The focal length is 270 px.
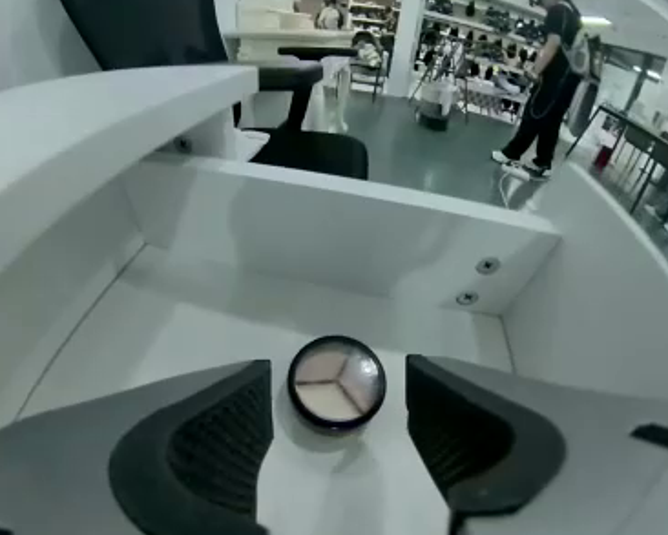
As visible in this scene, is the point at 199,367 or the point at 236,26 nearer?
the point at 199,367

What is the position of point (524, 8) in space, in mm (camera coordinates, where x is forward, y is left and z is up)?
(2303, -2660, 3501)

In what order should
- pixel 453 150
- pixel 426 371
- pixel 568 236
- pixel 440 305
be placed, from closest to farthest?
pixel 426 371, pixel 568 236, pixel 440 305, pixel 453 150

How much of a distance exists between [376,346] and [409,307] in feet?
0.121

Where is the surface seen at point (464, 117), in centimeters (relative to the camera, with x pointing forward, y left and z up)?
(281.0, -158.3, 177.9)

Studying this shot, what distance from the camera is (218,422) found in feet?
0.215

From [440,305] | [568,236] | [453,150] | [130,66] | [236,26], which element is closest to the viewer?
[568,236]

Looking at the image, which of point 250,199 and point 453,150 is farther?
point 453,150

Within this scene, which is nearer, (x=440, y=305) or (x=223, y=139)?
(x=223, y=139)

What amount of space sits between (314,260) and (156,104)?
122 millimetres

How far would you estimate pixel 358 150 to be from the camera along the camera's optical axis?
0.783 m

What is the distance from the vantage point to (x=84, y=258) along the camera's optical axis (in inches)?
5.61

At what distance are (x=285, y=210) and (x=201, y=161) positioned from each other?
6.1cm

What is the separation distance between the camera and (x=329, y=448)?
13.1 cm

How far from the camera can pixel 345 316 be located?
0.178 m

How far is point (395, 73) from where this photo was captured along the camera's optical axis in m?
3.073

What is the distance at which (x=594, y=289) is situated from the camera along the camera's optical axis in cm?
10.1

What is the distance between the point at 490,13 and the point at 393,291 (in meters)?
4.640

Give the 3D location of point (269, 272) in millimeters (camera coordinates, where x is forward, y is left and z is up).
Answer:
(193, 46, -4)

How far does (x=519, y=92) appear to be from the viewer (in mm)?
2898

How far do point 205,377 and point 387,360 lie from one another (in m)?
0.113

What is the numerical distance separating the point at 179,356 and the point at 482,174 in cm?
226.9

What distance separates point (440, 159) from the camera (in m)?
1.977
